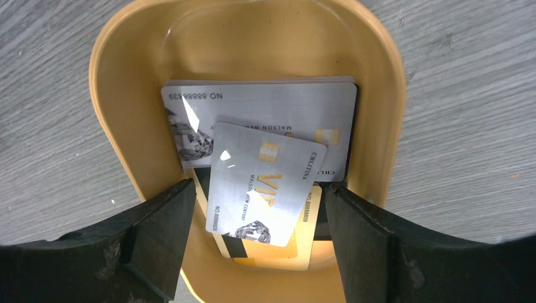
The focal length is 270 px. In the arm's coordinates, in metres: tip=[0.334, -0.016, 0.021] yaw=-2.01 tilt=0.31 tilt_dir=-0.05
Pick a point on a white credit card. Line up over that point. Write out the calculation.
White credit card: at (267, 163)
Going straight down, the gripper lands at: (259, 187)
Gap right in the image ≈ 0.004 m
Gap up in the image ≈ 0.017 m
Image right, in the arm's axes = (cos(yaw), sin(yaw)) = (cos(-2.01), sin(-2.01)) = (-0.425, -0.905)
Image up, in the arm's axes = (-sin(yaw), cos(yaw)) = (0.905, -0.425)
Move = gap right × image right + gap up × image up = 0.004 × (-0.425, -0.905) + 0.017 × (0.905, -0.425) = (0.014, -0.011) m
New position = tip + move = (0.334, -0.016) + (0.014, -0.011) = (0.348, -0.027) m
Length of the move = √(0.014² + (-0.011)²) = 0.018 m
Already lined up (within 0.02 m)? 0.018 < 0.02, so yes
